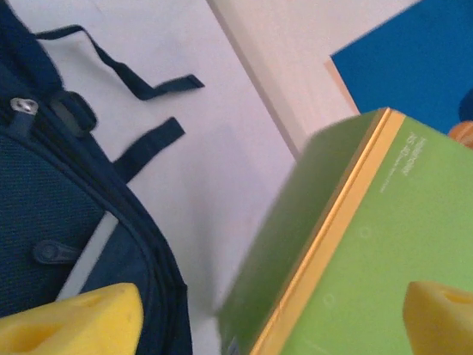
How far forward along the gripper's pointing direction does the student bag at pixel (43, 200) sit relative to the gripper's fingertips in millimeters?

98 millimeters

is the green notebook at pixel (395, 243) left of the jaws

no

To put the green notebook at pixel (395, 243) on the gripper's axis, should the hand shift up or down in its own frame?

down

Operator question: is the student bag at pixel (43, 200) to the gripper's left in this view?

yes

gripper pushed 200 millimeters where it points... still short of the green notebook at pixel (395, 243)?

no

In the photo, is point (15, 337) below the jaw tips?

yes

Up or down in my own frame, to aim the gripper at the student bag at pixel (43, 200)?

down

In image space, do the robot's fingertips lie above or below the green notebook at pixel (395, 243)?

below

